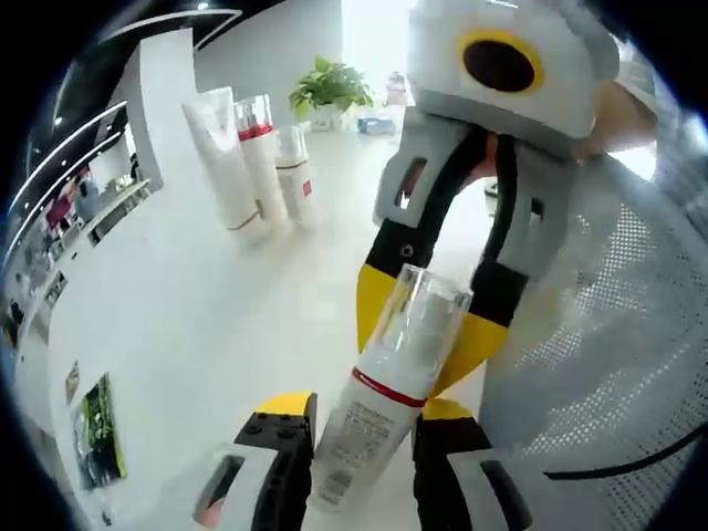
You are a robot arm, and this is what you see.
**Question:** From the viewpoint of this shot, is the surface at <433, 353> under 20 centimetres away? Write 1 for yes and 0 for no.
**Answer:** 1

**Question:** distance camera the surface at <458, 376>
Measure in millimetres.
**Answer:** It's 91 millimetres away.

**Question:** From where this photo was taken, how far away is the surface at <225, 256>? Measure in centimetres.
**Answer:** Roughly 24.3 centimetres from the viewpoint.

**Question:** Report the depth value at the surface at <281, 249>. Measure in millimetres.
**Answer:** Roughly 242 millimetres.

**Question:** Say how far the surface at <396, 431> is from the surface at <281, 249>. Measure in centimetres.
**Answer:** Looks like 21.8 centimetres.

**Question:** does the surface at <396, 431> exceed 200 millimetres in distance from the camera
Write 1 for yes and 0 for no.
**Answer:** 0

